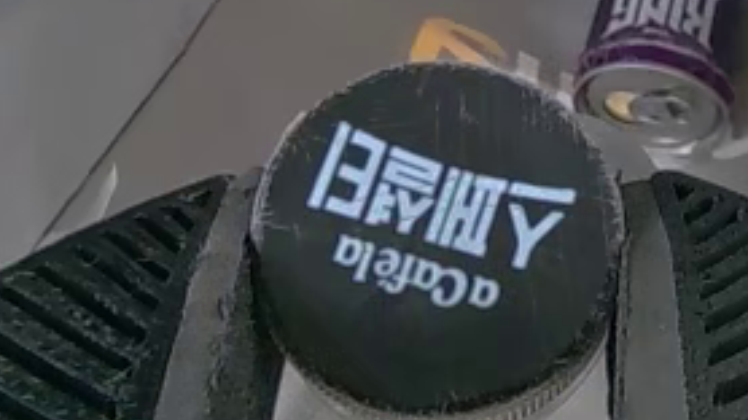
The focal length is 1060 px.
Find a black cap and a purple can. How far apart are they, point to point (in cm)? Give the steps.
Black cap: at (439, 205), depth ≈ 10.6 cm
Purple can: at (665, 30), depth ≈ 35.3 cm
Gap in the image plane ≈ 6.9 cm
Depth gap = 35.3 − 10.6 = 24.7 cm
Straight-line distance = √(gap in the image plane² + depth gap²) = √(6.9² + 24.7²) = 25.6 cm
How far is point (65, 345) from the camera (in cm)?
8.9
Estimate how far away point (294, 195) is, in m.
0.11
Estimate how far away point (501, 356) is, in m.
0.10
